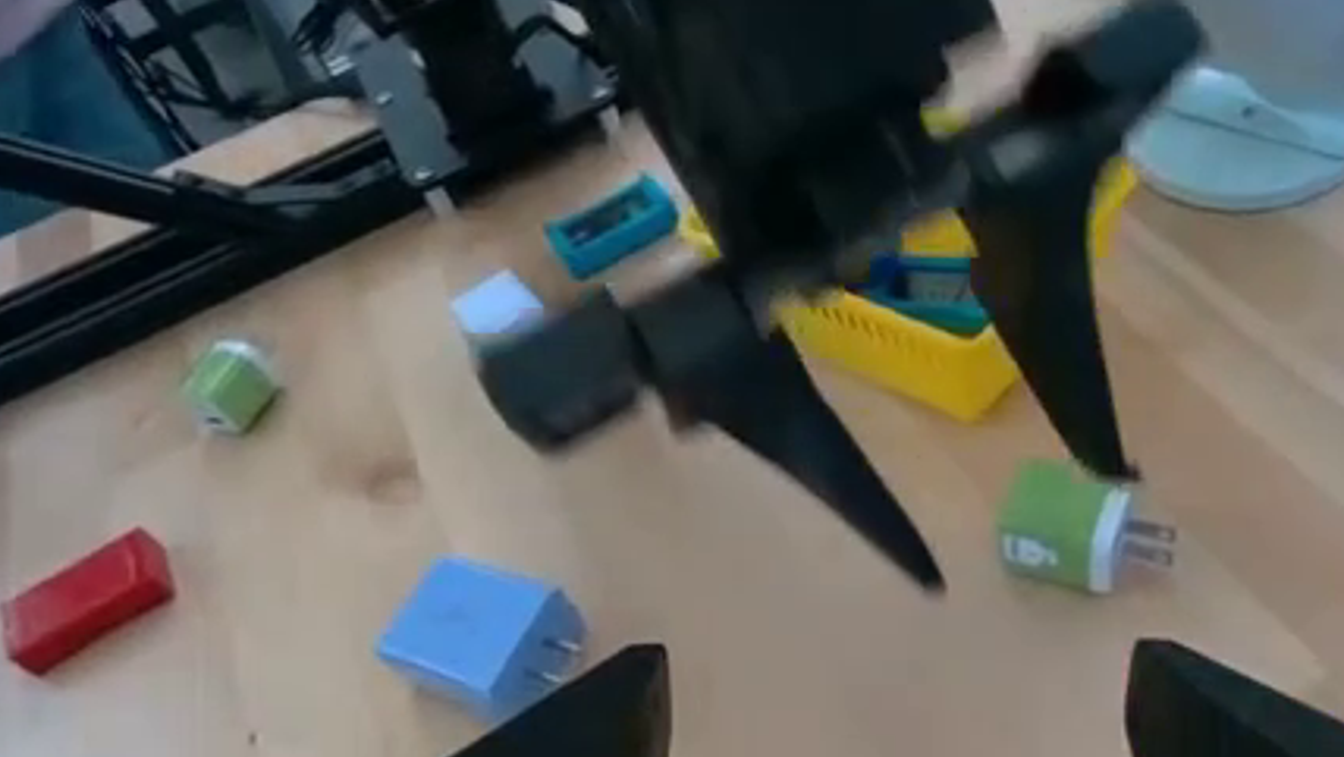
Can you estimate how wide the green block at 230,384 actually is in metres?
0.040 m
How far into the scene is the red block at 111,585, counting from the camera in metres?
0.420 m
